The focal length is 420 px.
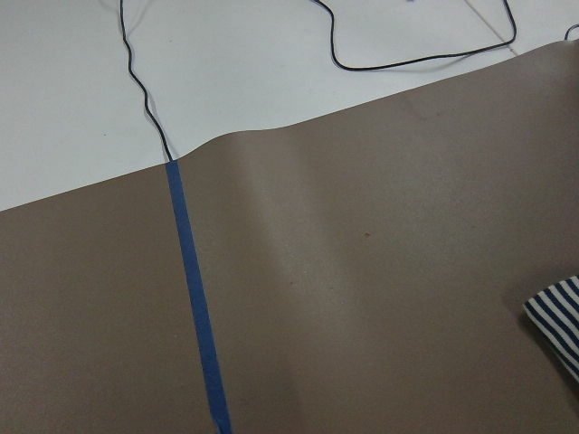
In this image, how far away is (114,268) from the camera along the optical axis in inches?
11.52

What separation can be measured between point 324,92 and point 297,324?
0.336 m

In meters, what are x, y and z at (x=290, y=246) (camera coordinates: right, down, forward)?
(0.001, 0.018, 0.288)

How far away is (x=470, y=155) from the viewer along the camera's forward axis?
31.2cm

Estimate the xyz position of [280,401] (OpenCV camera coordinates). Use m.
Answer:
(-0.006, 0.103, 0.238)

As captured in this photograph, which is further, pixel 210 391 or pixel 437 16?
pixel 437 16

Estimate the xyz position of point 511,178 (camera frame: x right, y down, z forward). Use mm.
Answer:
(157, -29, 299)

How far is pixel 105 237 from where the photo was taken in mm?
306

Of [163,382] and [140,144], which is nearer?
[163,382]

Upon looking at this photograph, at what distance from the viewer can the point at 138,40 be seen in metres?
0.601

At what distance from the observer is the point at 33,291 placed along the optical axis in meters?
0.290

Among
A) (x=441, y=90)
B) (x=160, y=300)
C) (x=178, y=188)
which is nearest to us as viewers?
(x=160, y=300)

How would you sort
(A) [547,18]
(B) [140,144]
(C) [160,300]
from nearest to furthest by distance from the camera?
(C) [160,300], (B) [140,144], (A) [547,18]

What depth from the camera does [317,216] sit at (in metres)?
0.298

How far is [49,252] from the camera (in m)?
0.305

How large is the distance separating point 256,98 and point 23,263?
32.0 centimetres

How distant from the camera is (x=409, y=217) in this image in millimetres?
291

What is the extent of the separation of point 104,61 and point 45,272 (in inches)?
15.54

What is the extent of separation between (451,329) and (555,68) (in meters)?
0.249

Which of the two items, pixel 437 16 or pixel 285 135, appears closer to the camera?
pixel 285 135

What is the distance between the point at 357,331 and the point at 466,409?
0.070 m

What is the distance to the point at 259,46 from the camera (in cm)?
56.8

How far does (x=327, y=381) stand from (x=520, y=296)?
0.128 m
